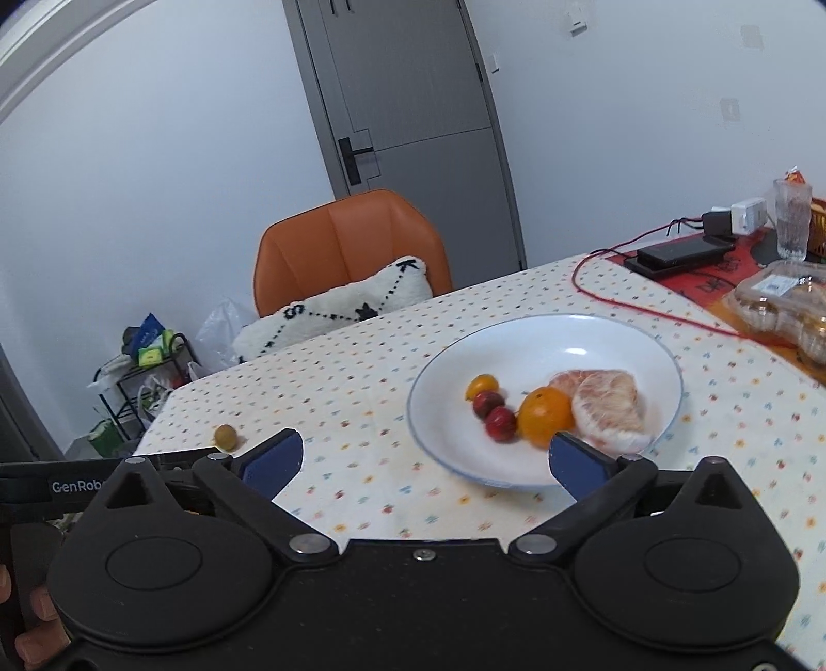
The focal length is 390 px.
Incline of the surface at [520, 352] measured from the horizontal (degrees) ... 40°
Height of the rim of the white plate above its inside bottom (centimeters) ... 3.3 cm
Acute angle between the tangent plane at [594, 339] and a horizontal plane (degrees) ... 47°
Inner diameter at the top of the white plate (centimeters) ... 19.3 cm
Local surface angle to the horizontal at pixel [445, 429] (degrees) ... 44°
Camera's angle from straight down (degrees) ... 65°
